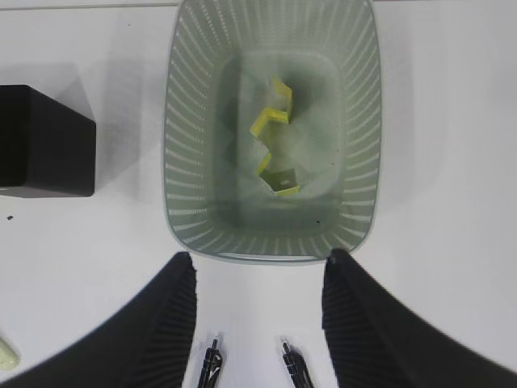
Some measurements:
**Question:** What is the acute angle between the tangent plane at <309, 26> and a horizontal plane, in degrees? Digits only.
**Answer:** 77

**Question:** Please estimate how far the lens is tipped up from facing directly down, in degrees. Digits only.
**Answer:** 6

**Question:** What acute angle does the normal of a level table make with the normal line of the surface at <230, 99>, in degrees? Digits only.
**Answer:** 3

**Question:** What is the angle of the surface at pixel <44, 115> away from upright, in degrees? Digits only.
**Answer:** 1

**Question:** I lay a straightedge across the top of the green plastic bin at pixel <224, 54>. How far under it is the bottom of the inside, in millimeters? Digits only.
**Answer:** 86

